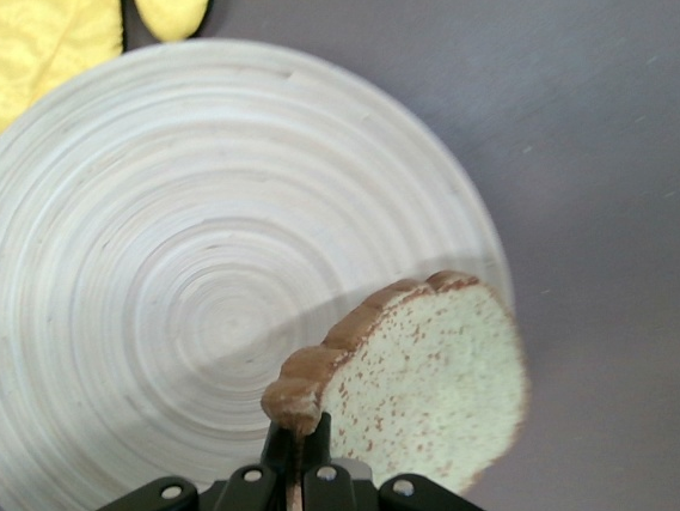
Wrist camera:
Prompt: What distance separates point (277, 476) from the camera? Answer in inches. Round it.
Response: ~5 inches

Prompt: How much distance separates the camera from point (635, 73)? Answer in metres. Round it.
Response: ~0.28 metres

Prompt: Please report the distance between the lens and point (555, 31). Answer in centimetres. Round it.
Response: ~27 centimetres

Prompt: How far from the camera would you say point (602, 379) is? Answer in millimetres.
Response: ~297 millimetres

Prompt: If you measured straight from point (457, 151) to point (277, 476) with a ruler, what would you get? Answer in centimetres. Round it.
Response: ~22 centimetres

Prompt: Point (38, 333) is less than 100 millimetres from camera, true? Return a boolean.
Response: false

